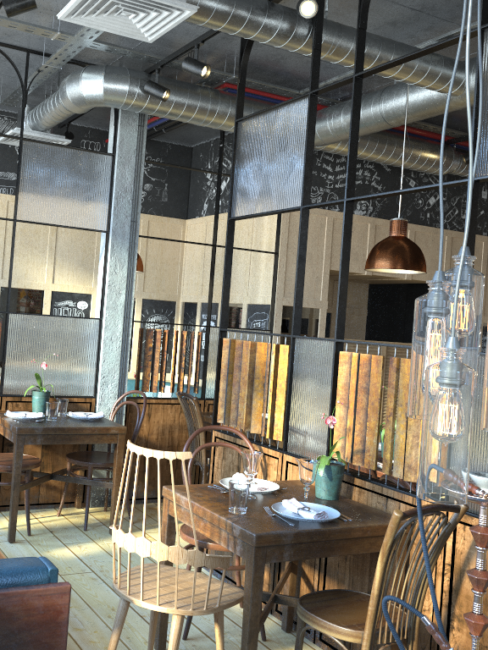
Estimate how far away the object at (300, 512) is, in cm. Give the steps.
Opposite edges: (272, 504), (340, 517)
True size ≈ 27.4 cm
Size in pixels = √((340 − 272)² + (517 − 504)²) = 69 px
Focal length ≈ 750 px
Distance from the camera = focal length × true size / size in pixels = 750 × 27.4 / 69 = 297.8 cm
